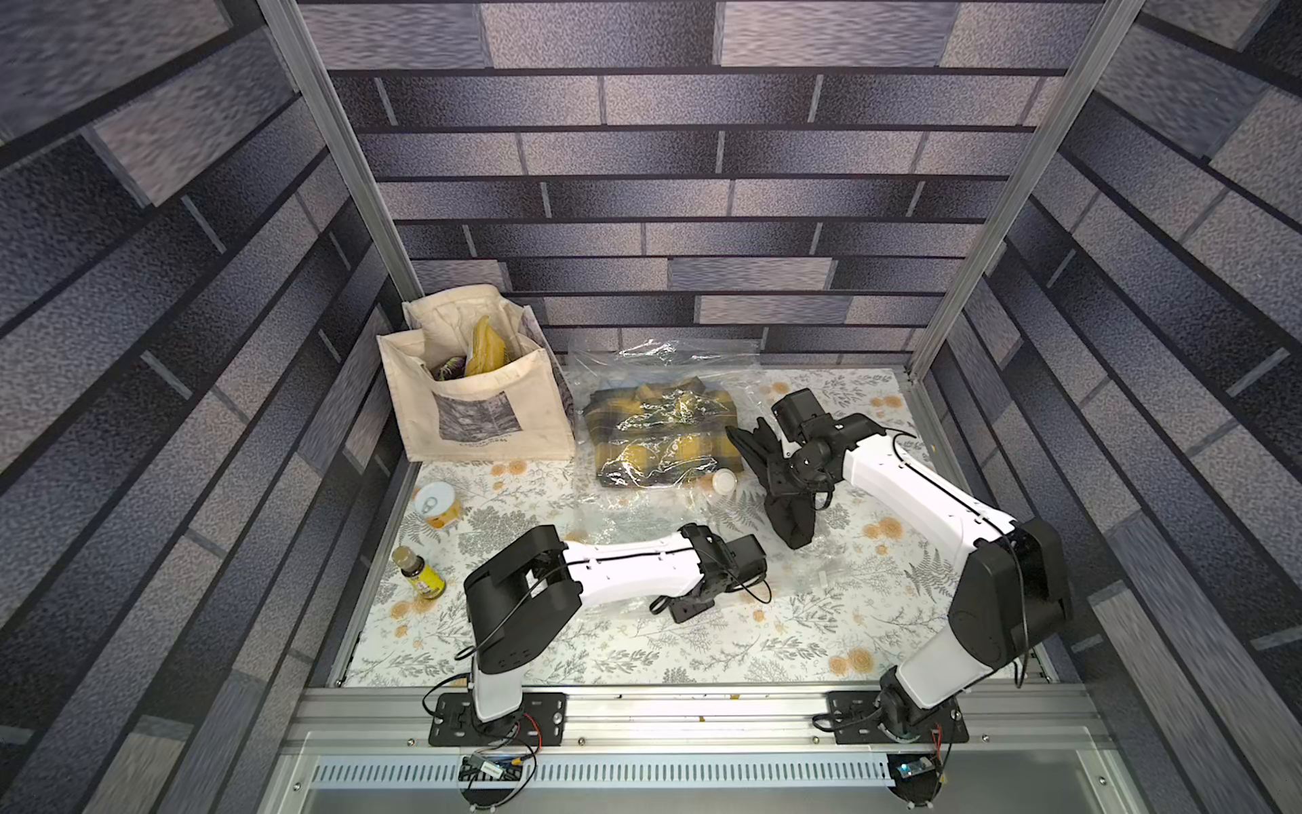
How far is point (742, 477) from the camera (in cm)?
103.9
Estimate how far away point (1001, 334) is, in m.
0.969
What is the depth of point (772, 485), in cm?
78.8
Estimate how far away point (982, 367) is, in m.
1.023
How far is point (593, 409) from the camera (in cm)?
107.5
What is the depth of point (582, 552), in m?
0.501
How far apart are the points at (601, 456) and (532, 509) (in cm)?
17.4
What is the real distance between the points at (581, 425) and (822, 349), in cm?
63.2
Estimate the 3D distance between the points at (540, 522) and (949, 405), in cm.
96.4
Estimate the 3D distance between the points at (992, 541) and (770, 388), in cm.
75.6
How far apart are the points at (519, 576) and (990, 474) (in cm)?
96.3
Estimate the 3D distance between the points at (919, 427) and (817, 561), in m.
0.449
